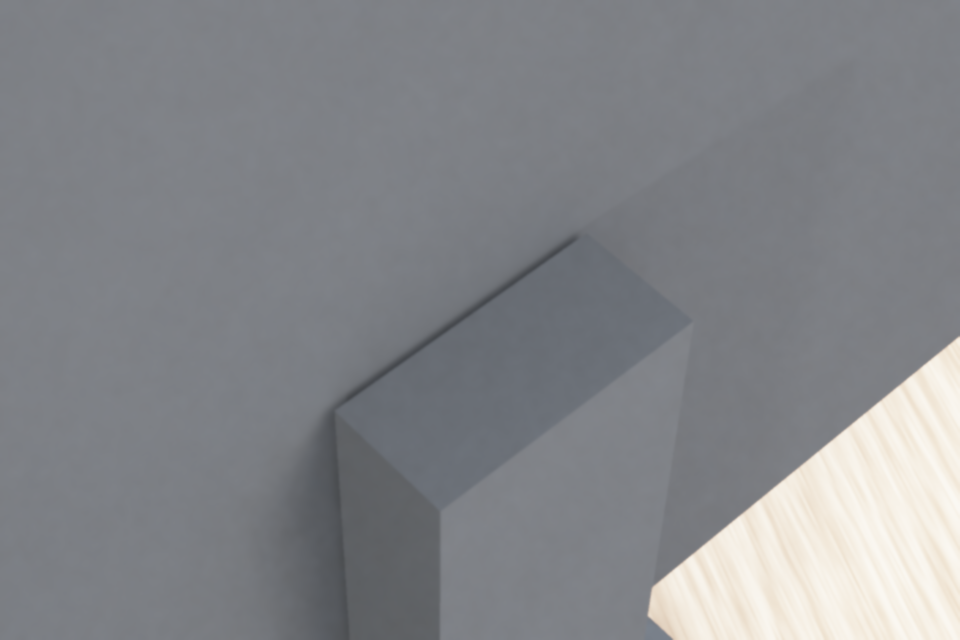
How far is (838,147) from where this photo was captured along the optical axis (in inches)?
16.22

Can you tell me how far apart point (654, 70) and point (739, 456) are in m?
0.160

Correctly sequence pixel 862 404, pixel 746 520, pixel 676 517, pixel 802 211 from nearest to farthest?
pixel 802 211, pixel 676 517, pixel 862 404, pixel 746 520

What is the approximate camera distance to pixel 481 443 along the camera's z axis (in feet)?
1.080

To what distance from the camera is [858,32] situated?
0.386 meters

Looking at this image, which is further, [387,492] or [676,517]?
[676,517]

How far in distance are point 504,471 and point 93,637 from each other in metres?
0.068

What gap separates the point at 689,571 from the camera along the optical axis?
0.641m

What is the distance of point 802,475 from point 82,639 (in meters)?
0.375

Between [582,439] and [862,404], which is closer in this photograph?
[582,439]

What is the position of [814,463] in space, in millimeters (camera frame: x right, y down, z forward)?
(105, 45, 666)

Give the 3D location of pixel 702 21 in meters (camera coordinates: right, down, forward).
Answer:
(0.036, -0.048, 0.342)

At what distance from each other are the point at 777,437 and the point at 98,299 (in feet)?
0.818

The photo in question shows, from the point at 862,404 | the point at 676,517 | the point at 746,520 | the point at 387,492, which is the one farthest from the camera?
the point at 746,520

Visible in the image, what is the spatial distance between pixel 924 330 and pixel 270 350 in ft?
0.820

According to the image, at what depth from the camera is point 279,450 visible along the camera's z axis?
33.1cm

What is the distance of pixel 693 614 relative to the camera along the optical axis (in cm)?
63.2

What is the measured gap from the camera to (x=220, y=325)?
298mm

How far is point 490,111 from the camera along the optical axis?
31.3 cm

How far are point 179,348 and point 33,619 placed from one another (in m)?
0.050

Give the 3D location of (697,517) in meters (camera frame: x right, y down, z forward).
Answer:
(0.050, 0.045, 0.487)

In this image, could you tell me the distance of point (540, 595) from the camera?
1.221 feet
